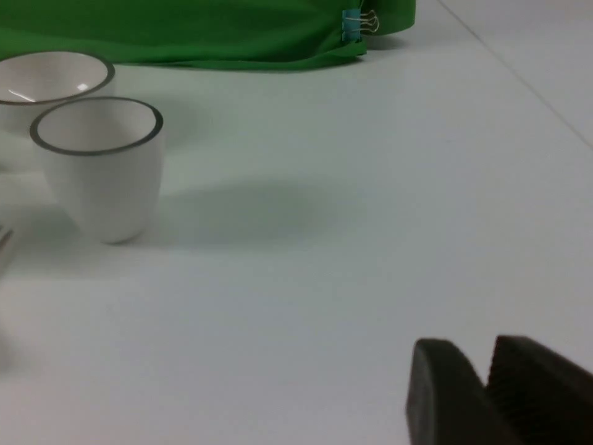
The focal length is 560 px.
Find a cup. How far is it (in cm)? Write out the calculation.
Location: (97, 136)
Opposite edges: (95, 97), (100, 241)
Apparent size = √((100 - 95)² + (241 - 97)²) = 144 px
Real size ≈ 9.5 cm
Distance from the camera = focal length · real size / apparent size = 560 · 9.5 / 144 = 36.9 cm
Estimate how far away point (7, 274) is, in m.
0.349
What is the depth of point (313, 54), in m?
0.639
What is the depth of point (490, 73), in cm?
63.9
